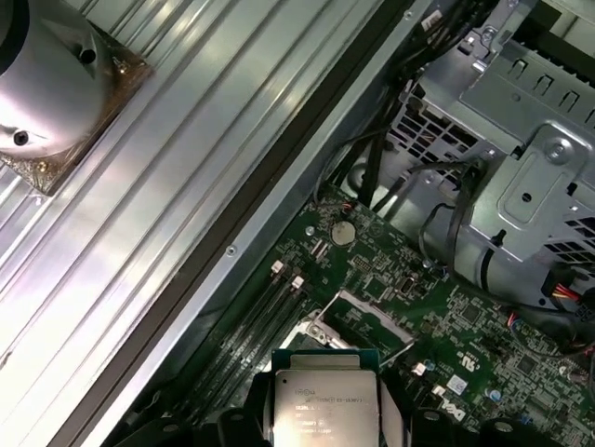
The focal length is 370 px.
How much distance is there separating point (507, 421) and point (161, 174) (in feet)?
1.088

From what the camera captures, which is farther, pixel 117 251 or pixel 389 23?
pixel 117 251

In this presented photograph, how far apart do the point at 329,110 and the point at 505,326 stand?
0.242 m

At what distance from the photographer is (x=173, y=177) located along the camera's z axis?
0.354 m

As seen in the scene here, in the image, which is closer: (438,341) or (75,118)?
(438,341)

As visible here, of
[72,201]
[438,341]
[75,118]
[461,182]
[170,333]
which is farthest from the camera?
[72,201]

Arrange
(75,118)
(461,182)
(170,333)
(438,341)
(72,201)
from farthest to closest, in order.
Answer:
(72,201) > (75,118) > (438,341) > (461,182) > (170,333)

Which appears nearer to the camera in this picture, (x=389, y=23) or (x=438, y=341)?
(x=389, y=23)

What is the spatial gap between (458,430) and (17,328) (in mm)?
393

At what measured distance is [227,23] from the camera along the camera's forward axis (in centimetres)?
36.6

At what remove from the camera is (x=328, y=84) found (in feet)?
0.557

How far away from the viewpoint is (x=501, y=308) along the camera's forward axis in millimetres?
299

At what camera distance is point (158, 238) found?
349mm

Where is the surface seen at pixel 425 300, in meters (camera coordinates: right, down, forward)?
(0.106, 0.059, 0.303)

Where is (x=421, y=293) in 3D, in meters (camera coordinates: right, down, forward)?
(0.103, 0.053, 0.301)

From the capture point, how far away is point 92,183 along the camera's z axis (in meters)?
0.356

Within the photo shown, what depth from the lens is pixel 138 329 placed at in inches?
6.29

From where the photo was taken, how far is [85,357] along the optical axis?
34.0cm

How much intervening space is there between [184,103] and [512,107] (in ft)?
0.924

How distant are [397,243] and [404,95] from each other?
0.385 feet

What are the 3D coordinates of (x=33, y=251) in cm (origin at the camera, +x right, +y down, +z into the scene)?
(-25.2, 2.2, 35.1)

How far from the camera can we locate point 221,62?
36.2 centimetres

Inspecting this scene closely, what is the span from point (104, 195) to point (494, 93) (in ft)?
1.113
